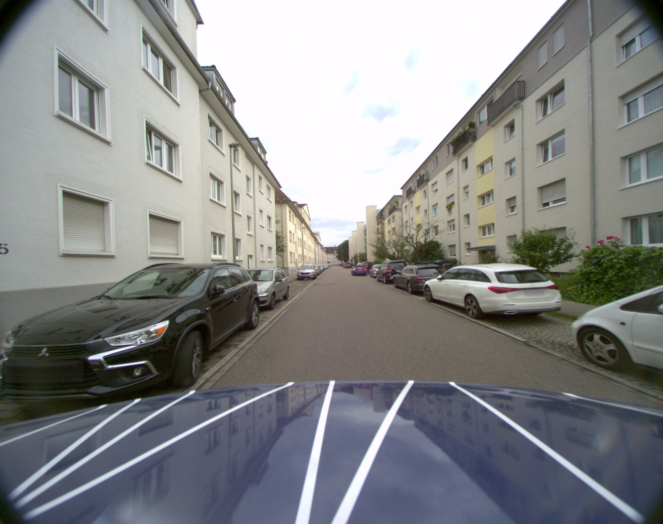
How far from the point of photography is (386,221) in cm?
5686

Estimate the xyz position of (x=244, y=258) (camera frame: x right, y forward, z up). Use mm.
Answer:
(-6204, 16349, 431)

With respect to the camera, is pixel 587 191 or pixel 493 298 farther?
pixel 587 191

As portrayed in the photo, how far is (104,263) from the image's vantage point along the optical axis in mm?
6241

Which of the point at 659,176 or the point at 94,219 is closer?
the point at 94,219

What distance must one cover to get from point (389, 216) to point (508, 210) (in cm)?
3698

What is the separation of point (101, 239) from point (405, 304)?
10113 millimetres

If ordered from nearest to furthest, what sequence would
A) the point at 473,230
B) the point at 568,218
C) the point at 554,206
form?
the point at 568,218 < the point at 554,206 < the point at 473,230

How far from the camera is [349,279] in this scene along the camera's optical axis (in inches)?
951

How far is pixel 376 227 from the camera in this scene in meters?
60.7

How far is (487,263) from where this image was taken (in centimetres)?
1752

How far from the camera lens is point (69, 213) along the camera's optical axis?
5.58 meters

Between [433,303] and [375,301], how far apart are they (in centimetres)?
235

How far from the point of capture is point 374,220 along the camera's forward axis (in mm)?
60683

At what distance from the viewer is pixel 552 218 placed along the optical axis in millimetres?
13817

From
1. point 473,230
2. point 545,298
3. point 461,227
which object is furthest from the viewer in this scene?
point 461,227

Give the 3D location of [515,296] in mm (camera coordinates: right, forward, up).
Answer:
(4269, 5450, -746)

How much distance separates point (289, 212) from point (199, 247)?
24.3 metres

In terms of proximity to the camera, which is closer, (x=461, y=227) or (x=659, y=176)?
(x=659, y=176)

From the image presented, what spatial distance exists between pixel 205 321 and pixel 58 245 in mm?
4803

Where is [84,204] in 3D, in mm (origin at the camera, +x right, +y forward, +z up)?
(-6293, 5887, 1527)

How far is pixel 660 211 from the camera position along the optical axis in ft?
30.3

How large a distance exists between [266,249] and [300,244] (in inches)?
858
